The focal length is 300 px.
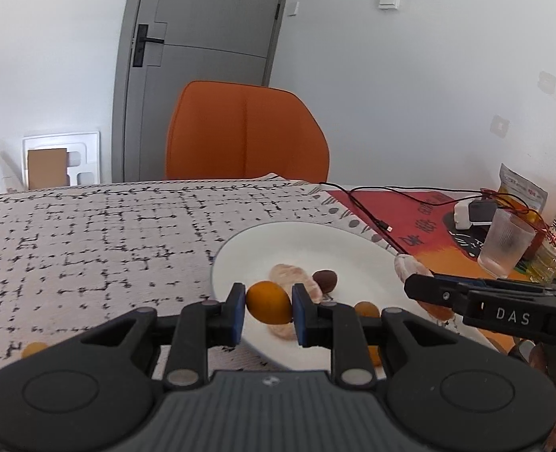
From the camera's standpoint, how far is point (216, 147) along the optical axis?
697 millimetres

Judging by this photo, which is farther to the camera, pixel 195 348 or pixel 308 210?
pixel 308 210

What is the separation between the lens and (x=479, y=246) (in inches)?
19.49

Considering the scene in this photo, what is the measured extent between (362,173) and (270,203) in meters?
0.772

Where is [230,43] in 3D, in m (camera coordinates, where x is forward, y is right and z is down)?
(1.390, -0.258, -0.998)

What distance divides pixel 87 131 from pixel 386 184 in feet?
4.761

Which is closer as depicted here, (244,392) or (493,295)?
(244,392)

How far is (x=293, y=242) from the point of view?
1.039 feet

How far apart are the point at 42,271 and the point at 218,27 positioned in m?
1.559

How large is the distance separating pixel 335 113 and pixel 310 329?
1.232 metres

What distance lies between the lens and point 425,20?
0.723 m

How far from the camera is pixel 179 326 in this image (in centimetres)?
8.2

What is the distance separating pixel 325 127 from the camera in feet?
4.105

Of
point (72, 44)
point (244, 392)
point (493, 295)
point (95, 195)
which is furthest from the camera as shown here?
point (72, 44)

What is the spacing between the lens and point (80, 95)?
1.159 m

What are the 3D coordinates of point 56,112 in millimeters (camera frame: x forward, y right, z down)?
(1127, -1133, -581)

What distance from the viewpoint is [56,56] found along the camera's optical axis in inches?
38.60

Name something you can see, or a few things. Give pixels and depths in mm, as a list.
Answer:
- small orange kumquat [268,302]: 136 mm
- plastic cup [506,240]: 378 mm
- snack bag [522,190]: 500 mm
- dark brown fruit [324,278]: 275 mm
- white plate [305,236]: 324 mm
- orange chair [246,139]: 776 mm
